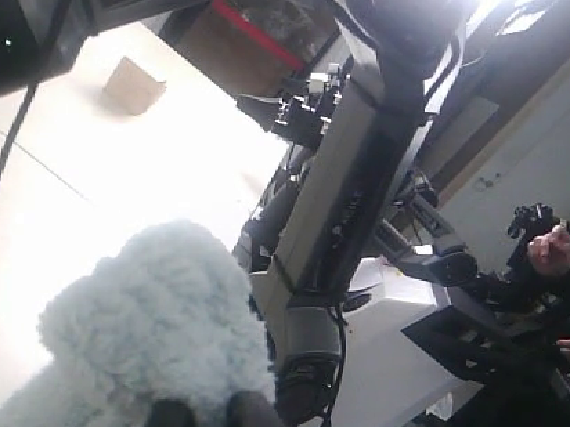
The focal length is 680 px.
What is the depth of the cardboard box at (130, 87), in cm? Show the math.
Real size ≈ 9.6 cm
Endpoints: (110, 74), (154, 103)
Size in pixels = √((154 − 110)² + (103 − 74)²) = 53 px
Depth = focal length × real size / size in pixels = 680 × 9.6 / 53 = 123.2 cm
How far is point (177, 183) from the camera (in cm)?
113.4
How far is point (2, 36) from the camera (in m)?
0.321
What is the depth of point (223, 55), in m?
3.591
